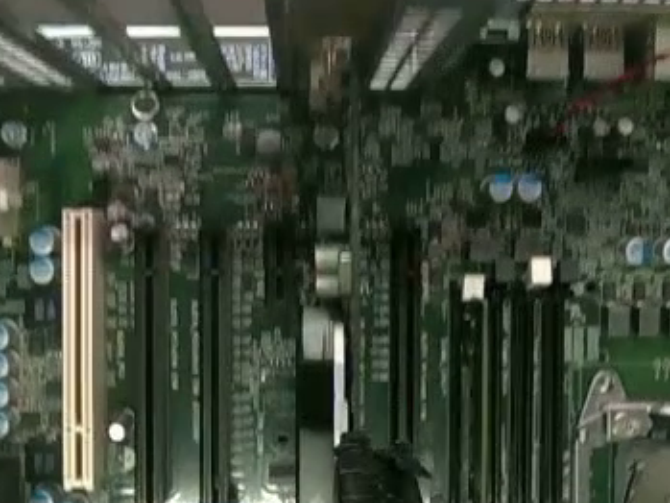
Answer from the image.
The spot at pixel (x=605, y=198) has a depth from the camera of 25.0 cm.
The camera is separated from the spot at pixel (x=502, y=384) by 24.9 cm.
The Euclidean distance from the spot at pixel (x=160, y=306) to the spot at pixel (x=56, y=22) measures 10.4 cm.
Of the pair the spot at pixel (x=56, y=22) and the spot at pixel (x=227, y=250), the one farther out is the spot at pixel (x=227, y=250).
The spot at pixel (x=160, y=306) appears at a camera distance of 24.4 cm.
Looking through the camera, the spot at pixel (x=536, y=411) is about 25.0 cm away.
